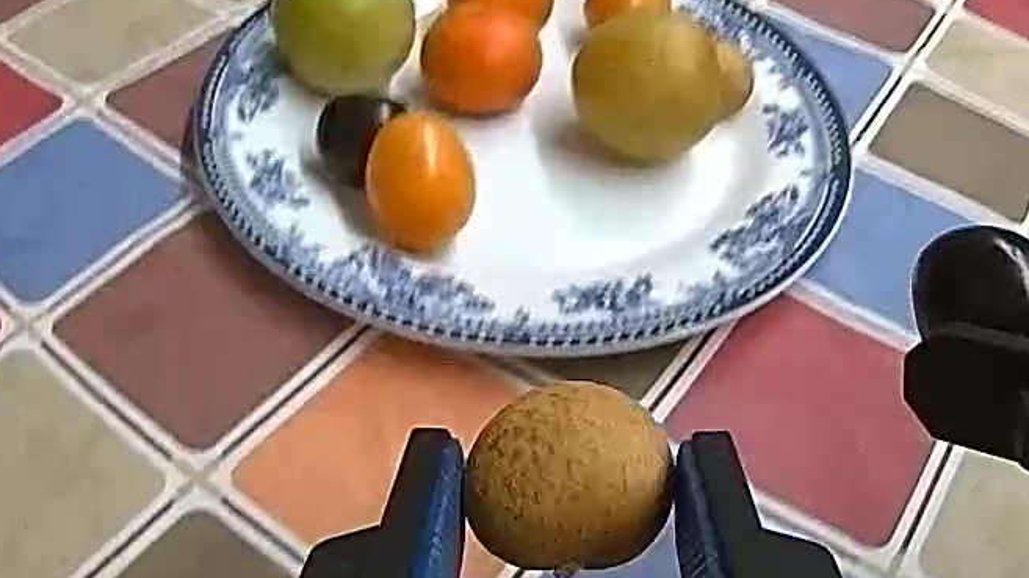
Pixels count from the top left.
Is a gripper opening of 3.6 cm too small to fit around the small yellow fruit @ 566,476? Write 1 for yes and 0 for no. 0
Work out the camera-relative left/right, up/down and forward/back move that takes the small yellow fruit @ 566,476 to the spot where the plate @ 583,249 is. right 0.5 cm, up 2.1 cm, forward 17.1 cm
